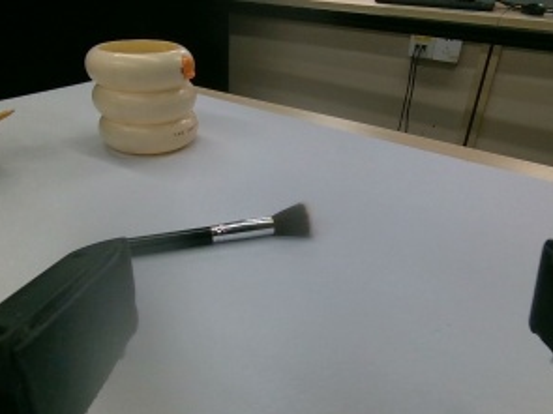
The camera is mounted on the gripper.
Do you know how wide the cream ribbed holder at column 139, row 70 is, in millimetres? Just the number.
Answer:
97
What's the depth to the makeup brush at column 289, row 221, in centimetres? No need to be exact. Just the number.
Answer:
30
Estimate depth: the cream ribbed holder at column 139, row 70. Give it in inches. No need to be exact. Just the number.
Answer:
15
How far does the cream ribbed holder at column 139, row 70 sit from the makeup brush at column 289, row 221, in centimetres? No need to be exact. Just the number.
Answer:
21
